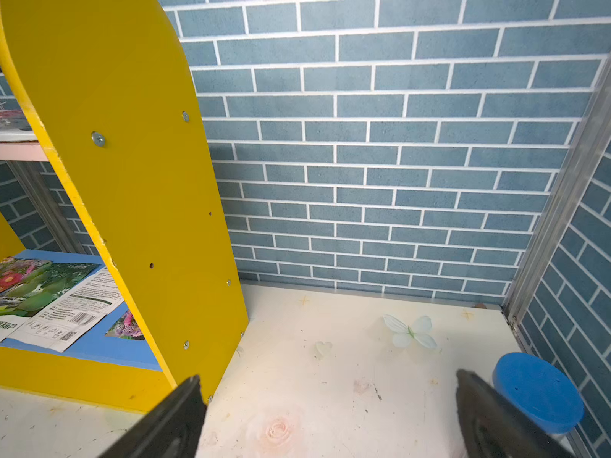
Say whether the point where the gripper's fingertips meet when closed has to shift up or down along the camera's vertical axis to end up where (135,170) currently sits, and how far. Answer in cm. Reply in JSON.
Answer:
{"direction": "up", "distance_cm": 11.0}

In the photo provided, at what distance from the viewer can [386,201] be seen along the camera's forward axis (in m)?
0.541

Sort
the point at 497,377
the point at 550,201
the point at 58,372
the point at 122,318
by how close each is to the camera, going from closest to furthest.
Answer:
1. the point at 497,377
2. the point at 122,318
3. the point at 550,201
4. the point at 58,372

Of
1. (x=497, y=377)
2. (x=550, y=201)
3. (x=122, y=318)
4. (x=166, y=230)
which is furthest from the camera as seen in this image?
(x=550, y=201)

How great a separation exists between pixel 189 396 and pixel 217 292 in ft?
1.257

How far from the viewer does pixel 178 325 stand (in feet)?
1.175

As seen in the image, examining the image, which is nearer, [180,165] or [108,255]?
[108,255]

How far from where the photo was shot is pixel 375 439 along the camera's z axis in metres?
0.379

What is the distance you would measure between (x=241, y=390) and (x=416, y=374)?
1.044 feet

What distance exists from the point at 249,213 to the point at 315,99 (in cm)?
28.8

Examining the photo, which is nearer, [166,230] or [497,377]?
[497,377]

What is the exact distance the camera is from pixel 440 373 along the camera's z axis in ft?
1.493

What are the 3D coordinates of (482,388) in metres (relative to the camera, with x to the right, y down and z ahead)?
(0.056, 0.047, 0.076)

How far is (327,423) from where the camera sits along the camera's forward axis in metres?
0.402

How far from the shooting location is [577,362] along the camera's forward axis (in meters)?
0.414

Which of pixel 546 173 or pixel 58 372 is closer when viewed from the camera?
pixel 546 173

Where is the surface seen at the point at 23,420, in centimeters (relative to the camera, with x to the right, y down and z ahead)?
(-46.3, 29.4, 44.7)

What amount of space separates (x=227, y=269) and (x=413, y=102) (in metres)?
0.434

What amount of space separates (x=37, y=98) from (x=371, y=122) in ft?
1.417

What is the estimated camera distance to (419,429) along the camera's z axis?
1.259ft

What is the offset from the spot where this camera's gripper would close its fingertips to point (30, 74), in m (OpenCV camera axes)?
(-0.200, -0.155, 0.106)

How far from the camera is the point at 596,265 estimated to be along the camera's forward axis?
0.387 m

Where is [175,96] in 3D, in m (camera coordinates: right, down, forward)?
(-0.159, -0.151, 0.333)

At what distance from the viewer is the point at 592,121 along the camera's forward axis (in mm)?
372

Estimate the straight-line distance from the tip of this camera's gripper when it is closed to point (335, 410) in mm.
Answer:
399

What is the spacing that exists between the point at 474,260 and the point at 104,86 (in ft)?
2.189

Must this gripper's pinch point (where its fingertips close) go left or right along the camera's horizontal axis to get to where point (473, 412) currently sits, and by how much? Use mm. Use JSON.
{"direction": "right", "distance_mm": 46}
